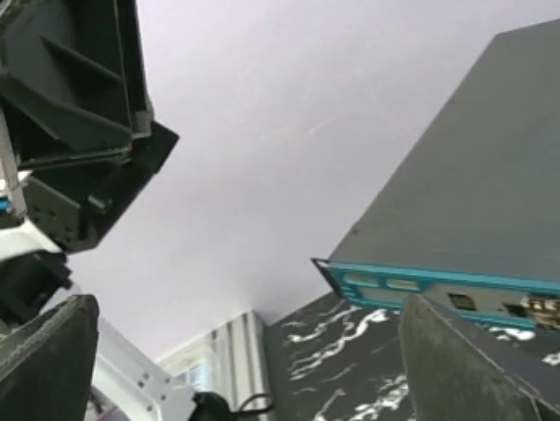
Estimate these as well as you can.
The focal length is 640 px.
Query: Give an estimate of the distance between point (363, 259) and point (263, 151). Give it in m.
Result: 0.481 m
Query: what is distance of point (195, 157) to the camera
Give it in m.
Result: 0.883 m
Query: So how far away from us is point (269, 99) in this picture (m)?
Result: 0.856 m
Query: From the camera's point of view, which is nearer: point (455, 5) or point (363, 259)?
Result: point (363, 259)
